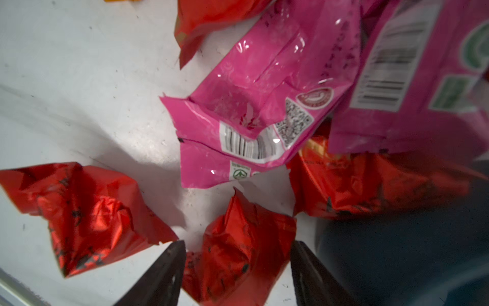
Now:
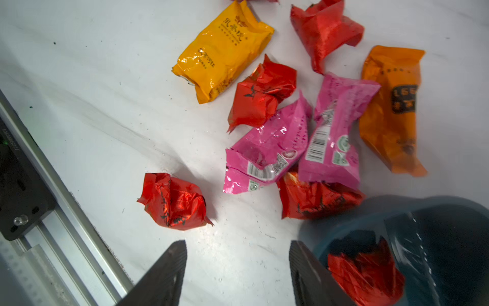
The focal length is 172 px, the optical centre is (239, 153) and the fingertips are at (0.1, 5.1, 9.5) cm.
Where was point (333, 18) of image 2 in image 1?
out of view
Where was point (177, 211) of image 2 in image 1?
[92, 235]
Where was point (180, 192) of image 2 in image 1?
[96, 198]
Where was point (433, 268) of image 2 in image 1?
out of view
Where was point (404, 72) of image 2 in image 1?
out of view
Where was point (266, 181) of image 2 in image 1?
[265, 164]
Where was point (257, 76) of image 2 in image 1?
out of view
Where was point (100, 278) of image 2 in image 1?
out of view
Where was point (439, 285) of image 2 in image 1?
out of view
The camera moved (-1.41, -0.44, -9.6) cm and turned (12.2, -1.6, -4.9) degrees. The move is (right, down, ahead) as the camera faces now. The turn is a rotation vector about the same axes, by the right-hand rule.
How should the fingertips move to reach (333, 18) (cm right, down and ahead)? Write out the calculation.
In image 1: out of view, so can't triangulate
Depth ≈ 16.8 cm
Right of the camera ≈ 9.2 cm
Down from the camera ≈ -12.3 cm
From the fingertips = (right, down, depth) - fingertips = (9.2, -12.3, 16.8) - (0.1, 5.1, 9.5) = (9.1, -17.4, 7.3) cm
Would closing now pinch that exact spot? no
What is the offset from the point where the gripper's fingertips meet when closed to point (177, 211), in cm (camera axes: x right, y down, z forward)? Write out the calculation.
In image 1: (92, 235)
Lens distortion: small
Corrected for the turn = (92, 235) rotated by (-12.2, 1.6, 4.9) degrees = (73, 268)
Disparity in x = 73 - 177 = -104 px
Pixels from centre = 73 - 239 = -166 px
Depth = (focal length × move right - pixels from centre × move ahead) / disparity = (172 × (-1.41) - (-166) × (-9.6)) / (-104) = (-242.52 - 1593.6) / (-104) = -1836.12 / (-104) = 17.7 cm
Right of the camera ≈ -6.4 cm
Down from the camera ≈ 5.6 cm
From the fingertips = (right, down, depth) - fingertips = (-6.4, 5.6, 17.7) - (0.1, 5.1, 9.5) = (-6.5, 0.5, 8.2) cm
Would closing now pinch that exact spot? no
